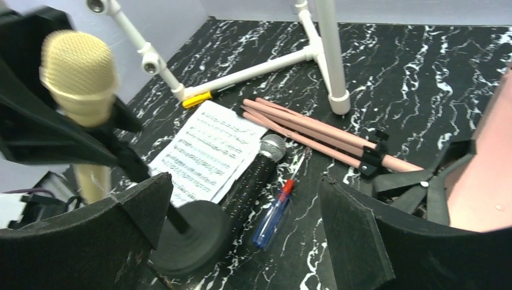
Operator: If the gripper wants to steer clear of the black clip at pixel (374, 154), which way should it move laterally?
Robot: Left
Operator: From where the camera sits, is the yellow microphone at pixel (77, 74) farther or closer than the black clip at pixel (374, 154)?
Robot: Closer
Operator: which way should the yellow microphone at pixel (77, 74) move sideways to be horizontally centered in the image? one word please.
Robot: Right
